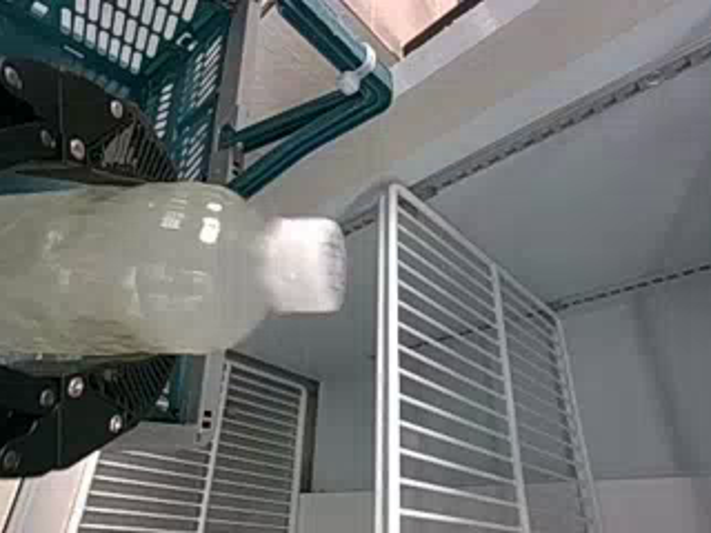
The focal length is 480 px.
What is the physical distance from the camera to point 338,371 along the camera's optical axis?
0.808m

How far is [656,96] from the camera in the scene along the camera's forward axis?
0.326m

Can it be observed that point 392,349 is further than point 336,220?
No

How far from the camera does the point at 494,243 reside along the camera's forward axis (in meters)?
0.481

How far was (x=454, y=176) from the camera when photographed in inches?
15.56

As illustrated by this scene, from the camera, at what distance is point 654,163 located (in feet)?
1.245

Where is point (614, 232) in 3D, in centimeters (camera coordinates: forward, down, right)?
(45.9, -3.2, 24.1)

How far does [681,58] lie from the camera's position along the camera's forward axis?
30.0 centimetres

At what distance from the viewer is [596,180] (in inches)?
15.74

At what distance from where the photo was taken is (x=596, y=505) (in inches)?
19.51

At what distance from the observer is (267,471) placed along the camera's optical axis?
2.424ft

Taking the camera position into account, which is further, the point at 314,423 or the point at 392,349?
the point at 314,423

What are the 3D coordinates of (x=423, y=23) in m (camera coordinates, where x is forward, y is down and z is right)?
(1.294, -0.654, 0.180)

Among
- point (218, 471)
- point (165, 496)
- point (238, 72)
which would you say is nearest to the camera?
point (238, 72)

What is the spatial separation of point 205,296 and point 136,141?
0.062 meters

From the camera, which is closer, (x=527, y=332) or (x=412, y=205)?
(x=412, y=205)

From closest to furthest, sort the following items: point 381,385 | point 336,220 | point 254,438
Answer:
1. point 381,385
2. point 336,220
3. point 254,438

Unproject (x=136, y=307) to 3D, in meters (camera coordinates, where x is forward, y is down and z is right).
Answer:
(0.138, 0.012, -0.064)

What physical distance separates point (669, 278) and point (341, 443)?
509 mm

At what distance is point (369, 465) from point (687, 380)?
423 mm

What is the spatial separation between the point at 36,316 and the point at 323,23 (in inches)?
5.49

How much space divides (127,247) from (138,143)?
0.043 m

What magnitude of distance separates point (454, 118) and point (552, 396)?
0.374 meters
